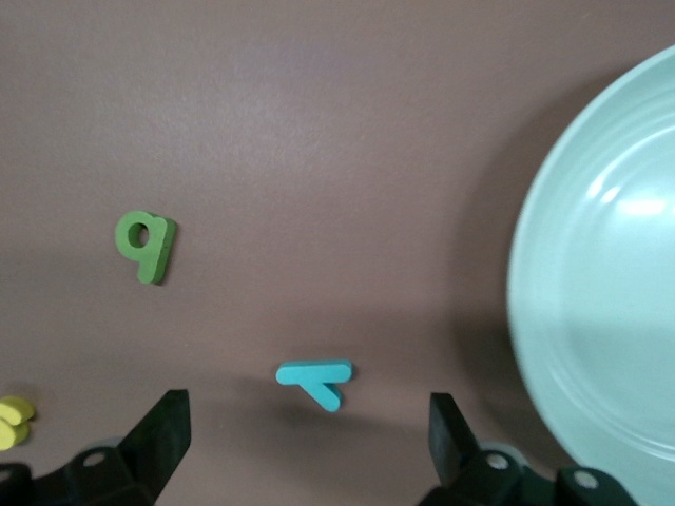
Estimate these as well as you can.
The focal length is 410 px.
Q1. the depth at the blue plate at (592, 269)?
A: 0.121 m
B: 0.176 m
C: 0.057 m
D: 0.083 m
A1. B

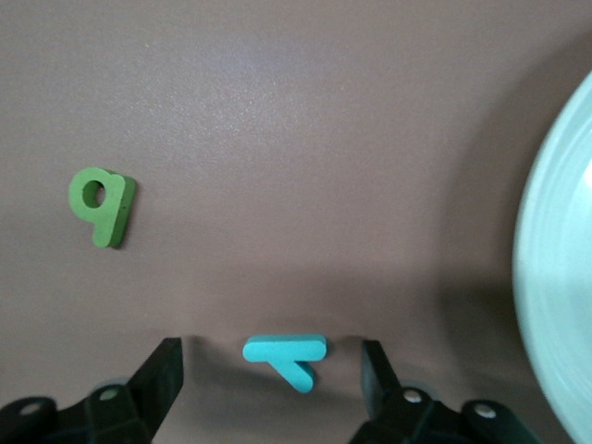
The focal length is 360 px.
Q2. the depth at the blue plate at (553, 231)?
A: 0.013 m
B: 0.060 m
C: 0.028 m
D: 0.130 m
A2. D

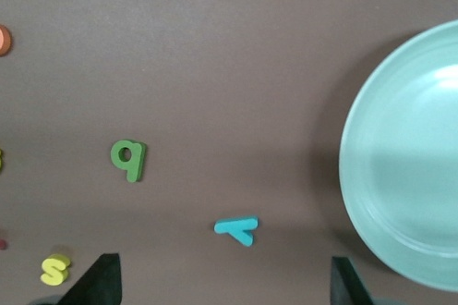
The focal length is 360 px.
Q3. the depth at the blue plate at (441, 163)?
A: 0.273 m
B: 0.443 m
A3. A

